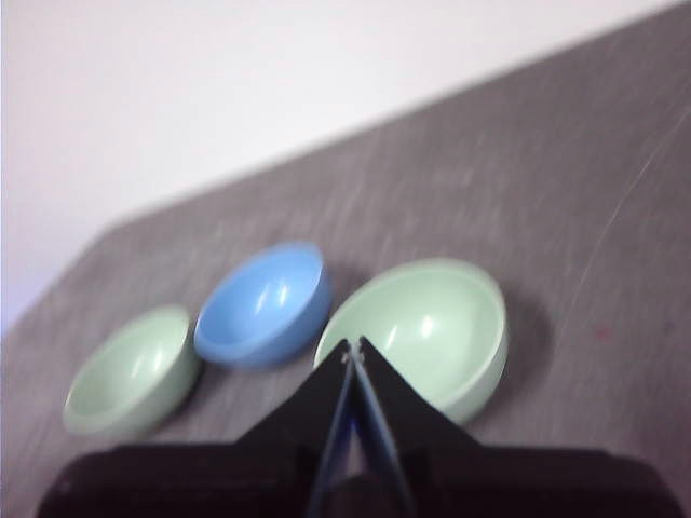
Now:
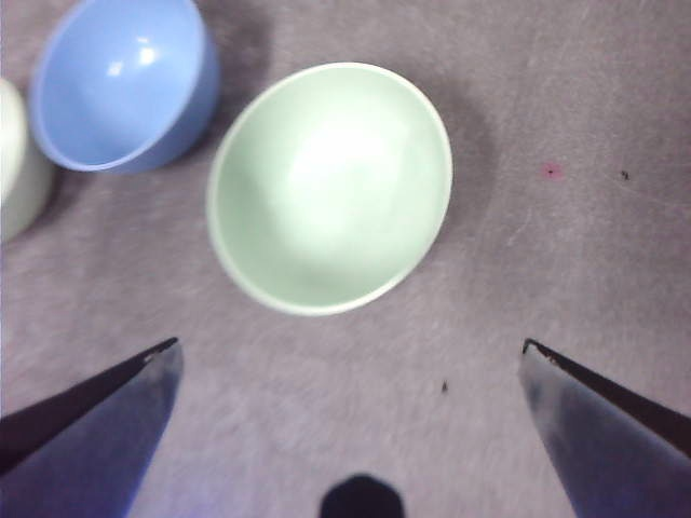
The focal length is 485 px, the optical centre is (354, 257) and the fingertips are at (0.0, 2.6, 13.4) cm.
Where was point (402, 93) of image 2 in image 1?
[467, 284]
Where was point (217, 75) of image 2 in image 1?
[327, 303]
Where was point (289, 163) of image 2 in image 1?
[382, 340]
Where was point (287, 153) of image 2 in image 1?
[379, 337]
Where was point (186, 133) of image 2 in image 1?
[300, 333]
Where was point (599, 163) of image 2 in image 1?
[641, 323]
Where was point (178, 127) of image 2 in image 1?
[296, 325]
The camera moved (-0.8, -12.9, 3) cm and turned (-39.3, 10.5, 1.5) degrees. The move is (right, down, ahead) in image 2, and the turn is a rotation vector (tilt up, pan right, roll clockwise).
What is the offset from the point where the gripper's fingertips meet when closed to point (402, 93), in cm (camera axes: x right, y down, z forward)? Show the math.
Match in image 1: (467, 284)
Lens distortion: small
Without the rotation = (467, 284) rotated by (39.3, -10.5, -1.5) degrees = (383, -96)
Disparity in y = -96 - 93 = -189 px
Pixels from centre = -96 - 257 = -353 px
Depth = (focal length * move down - pixels from centre * move ahead) / disparity = (485 * (-12.9) - (-353) * 3) / (-189) = (-6256.5 - (-1059)) / (-189) = -5197.5 / (-189) = 27.5 cm
Right of the camera = (x - centre x) * depth / focal length = (402 - 354) * 27.5 / 485 = 2.7 cm
Down from the camera = (y - centre y) * depth / focal length = (93 - 257) * 27.5 / 485 = -9.3 cm
Offset = (right, down, depth) - fingertips = (2.7, -9.3, 27.5) - (0.0, 2.6, 13.4) = (2.7, -11.9, 14.1) cm
Between the fingers? no
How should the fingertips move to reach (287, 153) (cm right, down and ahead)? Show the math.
Match in image 1: (379, 337)
Lens distortion: small
Without the rotation = (379, 337) rotated by (39.3, -10.5, -1.5) degrees = (280, -24)
Disparity in y = -24 - 153 = -177 px
Pixels from centre = -24 - 257 = -281 px
Depth = (focal length * move down - pixels from centre * move ahead) / disparity = (485 * (-12.9) - (-281) * 3) / (-177) = (-6256.5 - (-843)) / (-177) = -5413.5 / (-177) = 30.6 cm
Right of the camera = (x - centre x) * depth / focal length = (287 - 354) * 30.6 / 485 = -4.2 cm
Down from the camera = (y - centre y) * depth / focal length = (153 - 257) * 30.6 / 485 = -6.6 cm
Offset = (right, down, depth) - fingertips = (-4.2, -6.6, 30.6) - (0.0, 2.6, 13.4) = (-4.2, -9.2, 17.2) cm
Between the fingers? no
